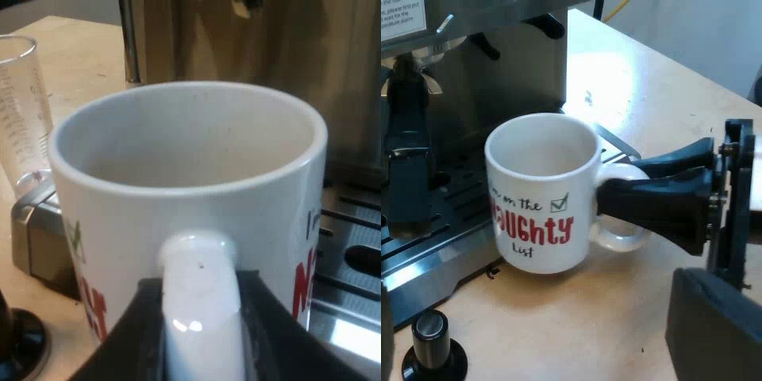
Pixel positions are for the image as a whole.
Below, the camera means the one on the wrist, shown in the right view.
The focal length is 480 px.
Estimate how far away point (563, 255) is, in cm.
35.1
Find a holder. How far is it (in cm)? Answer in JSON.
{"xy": [407, 158], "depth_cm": 25.2}
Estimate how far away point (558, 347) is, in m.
0.392
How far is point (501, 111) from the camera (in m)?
0.500
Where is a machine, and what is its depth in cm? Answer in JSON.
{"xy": [492, 79], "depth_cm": 46.7}
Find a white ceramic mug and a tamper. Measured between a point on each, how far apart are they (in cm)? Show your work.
White ceramic mug: pixel (541, 198), depth ≈ 30.9 cm
Tamper: pixel (432, 341), depth ≈ 31.8 cm
Offset in the image plane ≈ 11.8 cm
Depth offset = 31.8 − 30.9 = 0.9 cm
Total distance = √(offset in the image plane² + depth offset²) = √(11.8² + 0.9²) = 11.8 cm
